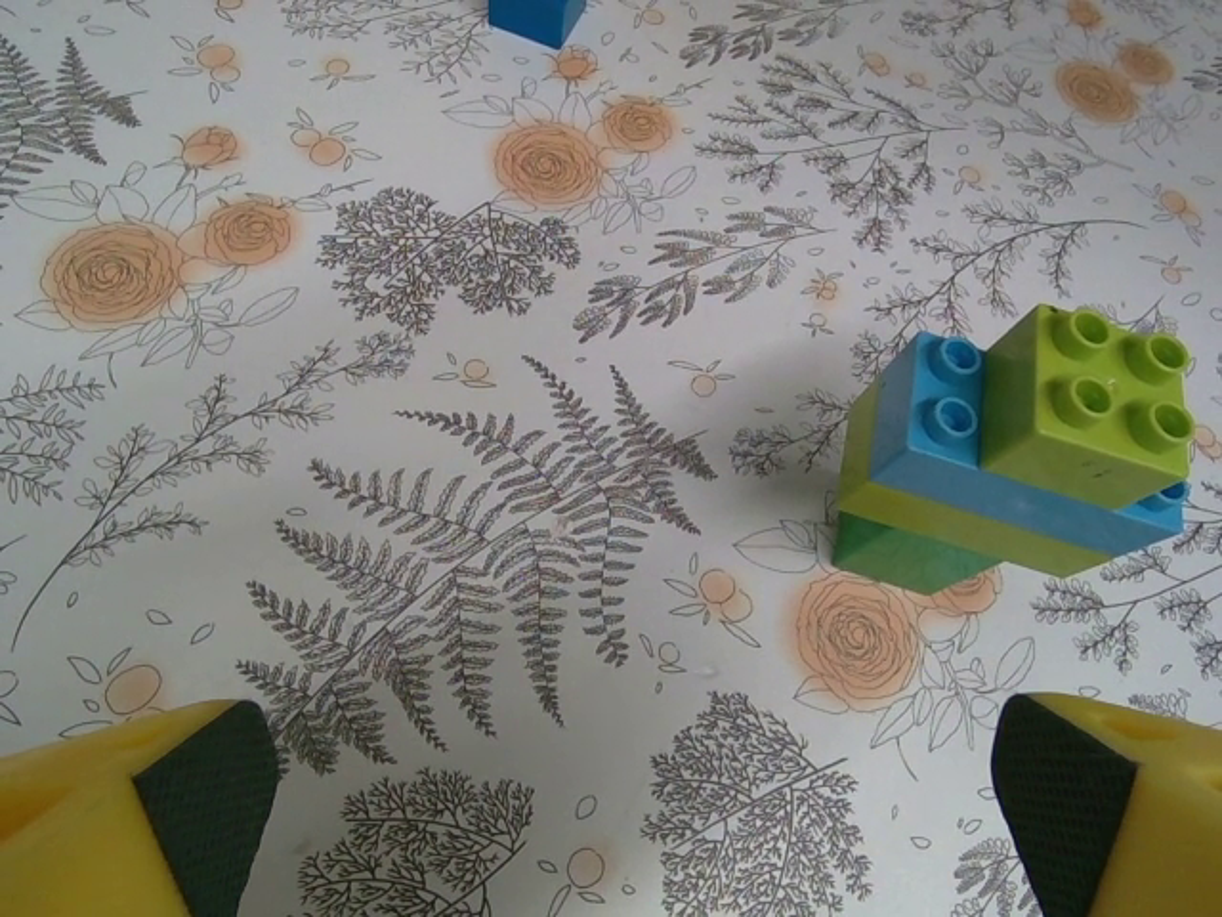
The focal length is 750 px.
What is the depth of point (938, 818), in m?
0.201
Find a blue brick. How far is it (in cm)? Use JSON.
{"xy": [930, 390], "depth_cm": 16.3}
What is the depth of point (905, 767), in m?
0.205
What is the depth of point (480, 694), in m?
0.197
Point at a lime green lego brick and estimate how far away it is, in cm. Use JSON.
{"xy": [1089, 421], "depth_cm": 13.8}
